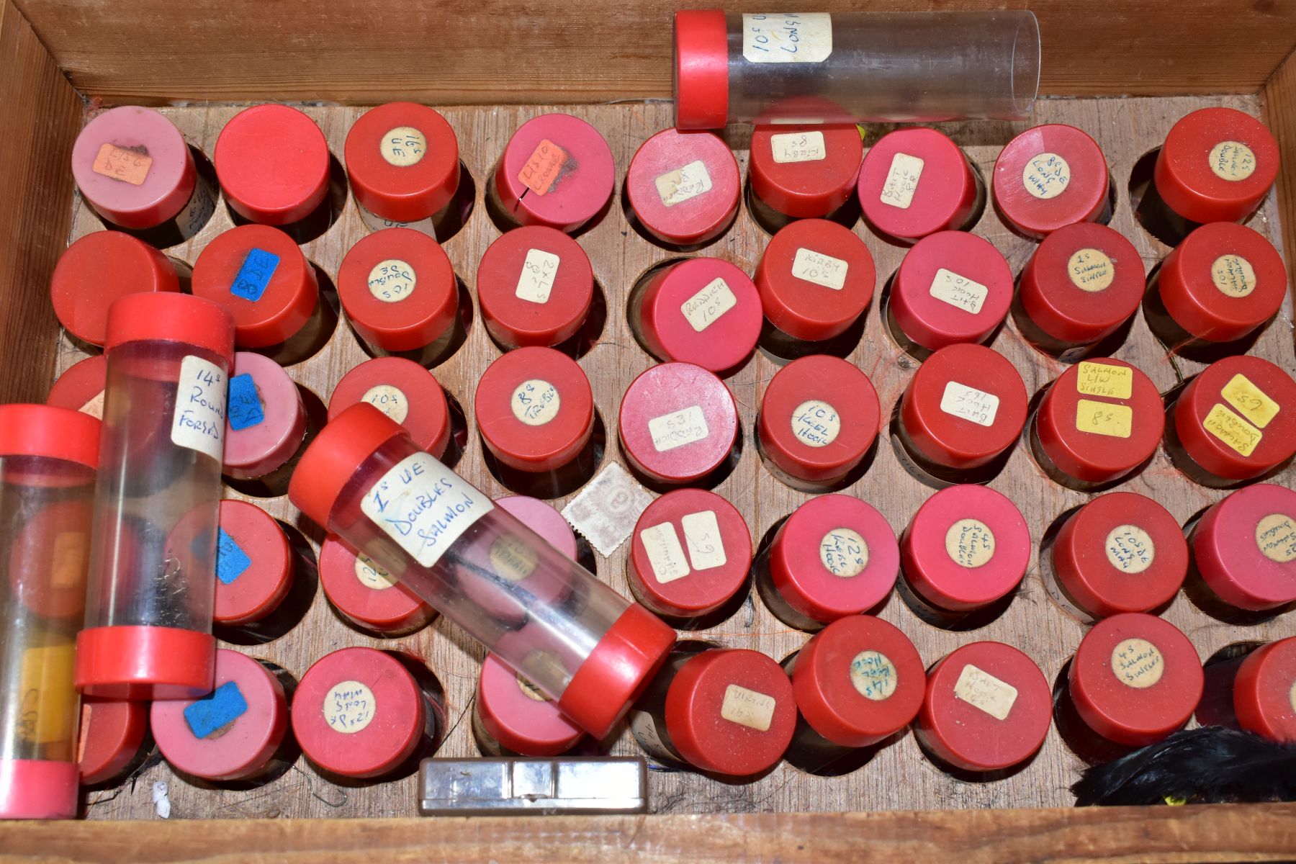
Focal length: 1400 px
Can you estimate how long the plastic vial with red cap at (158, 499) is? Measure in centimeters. Around 9.2 cm, longest side.
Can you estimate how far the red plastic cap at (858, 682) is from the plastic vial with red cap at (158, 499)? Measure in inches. They're about 6.5 in apart.
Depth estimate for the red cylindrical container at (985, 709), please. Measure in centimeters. It's 32.7 cm away.
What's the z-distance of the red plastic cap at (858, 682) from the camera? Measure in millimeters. Its depth is about 323 mm.
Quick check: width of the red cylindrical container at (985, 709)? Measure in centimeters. Close to 3.0 cm.
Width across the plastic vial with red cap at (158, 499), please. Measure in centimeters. 2.8 cm wide.
